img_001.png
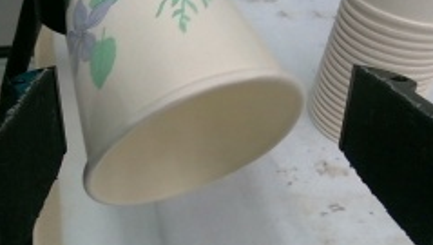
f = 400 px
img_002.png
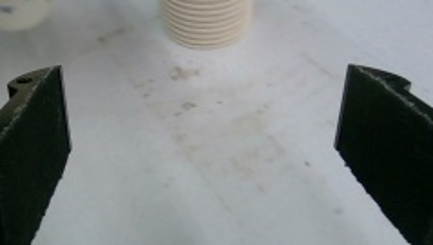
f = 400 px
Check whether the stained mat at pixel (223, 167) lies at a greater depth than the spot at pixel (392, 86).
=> Yes.
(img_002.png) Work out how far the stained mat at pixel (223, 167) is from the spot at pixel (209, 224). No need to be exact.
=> Roughly 4 cm.
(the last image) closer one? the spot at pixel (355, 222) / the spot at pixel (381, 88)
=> The spot at pixel (381, 88), I think.
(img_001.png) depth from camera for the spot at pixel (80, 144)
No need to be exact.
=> About 27 cm.
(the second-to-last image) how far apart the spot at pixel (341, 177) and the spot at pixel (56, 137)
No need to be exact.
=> approx 21 cm
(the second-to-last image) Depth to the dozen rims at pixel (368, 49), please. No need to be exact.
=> Maybe 25 cm.
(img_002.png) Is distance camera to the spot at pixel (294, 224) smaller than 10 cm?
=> No.
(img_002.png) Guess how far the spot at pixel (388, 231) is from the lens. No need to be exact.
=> It's about 22 cm away.
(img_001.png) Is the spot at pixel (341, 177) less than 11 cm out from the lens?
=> No.
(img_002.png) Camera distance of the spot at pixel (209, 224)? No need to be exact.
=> Estimated at 21 cm.
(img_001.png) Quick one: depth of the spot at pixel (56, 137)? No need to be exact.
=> Roughly 10 cm.
